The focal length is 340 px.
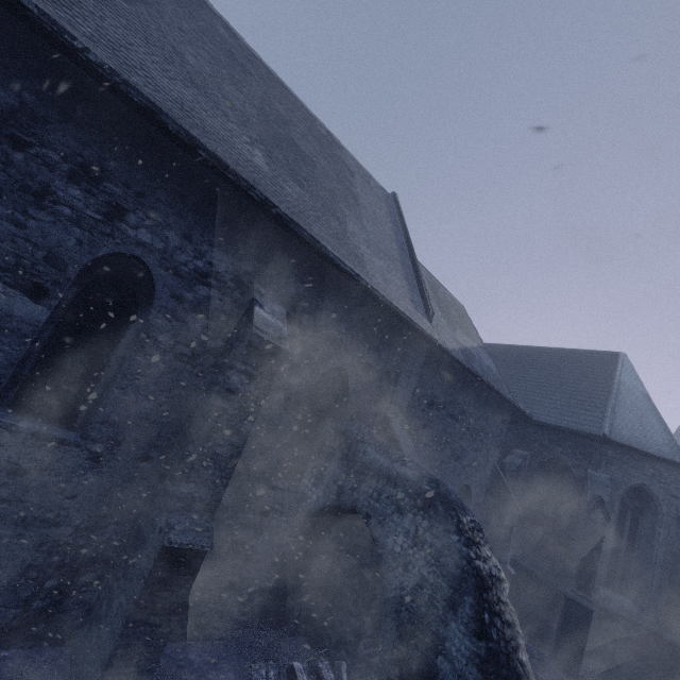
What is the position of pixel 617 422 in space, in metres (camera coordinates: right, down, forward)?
(10.39, 3.08, 12.72)

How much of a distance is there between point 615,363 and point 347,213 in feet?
46.9

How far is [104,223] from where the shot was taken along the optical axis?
4.81 metres

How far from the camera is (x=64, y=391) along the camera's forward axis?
4.93 meters

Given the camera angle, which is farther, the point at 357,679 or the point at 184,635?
the point at 357,679

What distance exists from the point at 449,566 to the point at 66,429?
5.58 m

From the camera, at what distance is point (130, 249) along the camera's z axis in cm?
501

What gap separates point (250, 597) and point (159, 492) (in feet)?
10.1

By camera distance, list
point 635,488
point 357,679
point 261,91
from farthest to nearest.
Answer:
point 635,488 → point 261,91 → point 357,679

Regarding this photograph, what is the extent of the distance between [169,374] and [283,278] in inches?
103

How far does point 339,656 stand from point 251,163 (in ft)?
31.0

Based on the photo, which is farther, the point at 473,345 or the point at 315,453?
the point at 473,345

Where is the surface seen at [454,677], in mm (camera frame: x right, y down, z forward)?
(1202, 3550, 3578)

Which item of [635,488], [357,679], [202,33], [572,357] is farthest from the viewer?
[572,357]

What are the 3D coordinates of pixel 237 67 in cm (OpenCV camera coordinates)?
(-256, -681, 850)

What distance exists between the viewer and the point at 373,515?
5.40m

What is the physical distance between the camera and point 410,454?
7.61 metres

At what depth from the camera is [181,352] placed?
5.48 m

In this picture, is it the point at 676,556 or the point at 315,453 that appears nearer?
the point at 315,453

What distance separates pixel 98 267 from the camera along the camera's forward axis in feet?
16.7

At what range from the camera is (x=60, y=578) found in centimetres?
468

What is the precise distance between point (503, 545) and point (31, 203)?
561 inches

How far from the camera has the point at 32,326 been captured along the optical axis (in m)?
4.40
